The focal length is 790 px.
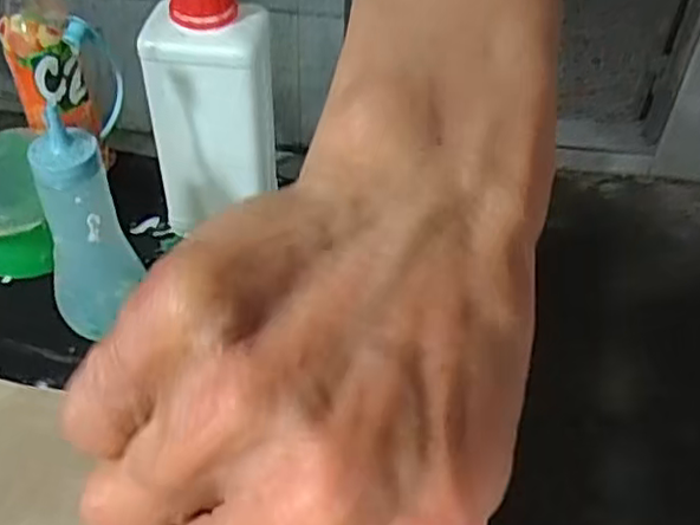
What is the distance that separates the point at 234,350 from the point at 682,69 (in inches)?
93.25

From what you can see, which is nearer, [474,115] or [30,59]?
[474,115]

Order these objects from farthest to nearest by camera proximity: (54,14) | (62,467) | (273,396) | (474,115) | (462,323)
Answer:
1. (54,14)
2. (62,467)
3. (474,115)
4. (462,323)
5. (273,396)

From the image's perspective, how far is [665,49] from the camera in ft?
7.672

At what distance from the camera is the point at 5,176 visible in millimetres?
627

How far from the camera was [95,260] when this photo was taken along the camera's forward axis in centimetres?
54.0

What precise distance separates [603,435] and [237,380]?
4.819 ft

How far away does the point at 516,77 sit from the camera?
0.176 m

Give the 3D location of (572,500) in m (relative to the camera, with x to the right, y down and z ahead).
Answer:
(0.407, 0.435, 1.438)

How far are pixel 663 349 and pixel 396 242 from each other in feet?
4.902

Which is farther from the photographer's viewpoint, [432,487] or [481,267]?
[481,267]

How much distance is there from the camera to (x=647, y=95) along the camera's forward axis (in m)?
2.276

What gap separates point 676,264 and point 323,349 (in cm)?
188.2

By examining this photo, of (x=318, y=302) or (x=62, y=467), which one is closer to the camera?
(x=318, y=302)

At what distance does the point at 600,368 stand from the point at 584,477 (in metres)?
0.208

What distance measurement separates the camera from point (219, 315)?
0.133 meters

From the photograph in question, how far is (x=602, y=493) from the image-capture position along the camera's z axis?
1438 mm

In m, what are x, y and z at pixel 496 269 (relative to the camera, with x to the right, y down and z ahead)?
(0.029, 0.001, 0.159)

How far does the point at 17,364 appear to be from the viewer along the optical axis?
0.579 metres

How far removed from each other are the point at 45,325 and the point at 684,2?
224.4cm

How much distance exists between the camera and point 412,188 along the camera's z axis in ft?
0.533

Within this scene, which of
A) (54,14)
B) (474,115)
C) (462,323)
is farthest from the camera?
(54,14)

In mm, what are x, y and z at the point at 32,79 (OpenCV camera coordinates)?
(-262, -151, 646)
